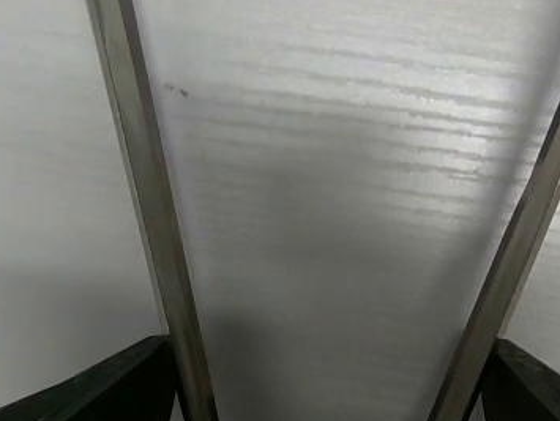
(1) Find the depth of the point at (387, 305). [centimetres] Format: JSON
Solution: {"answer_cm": 14.6}
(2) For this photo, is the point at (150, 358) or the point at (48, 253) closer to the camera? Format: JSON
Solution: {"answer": "point at (150, 358)"}
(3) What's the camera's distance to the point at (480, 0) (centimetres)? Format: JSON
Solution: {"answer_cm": 14.0}
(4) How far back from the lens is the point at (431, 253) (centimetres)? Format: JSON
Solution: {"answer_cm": 14.5}
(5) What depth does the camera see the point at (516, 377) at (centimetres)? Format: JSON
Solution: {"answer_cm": 11.0}
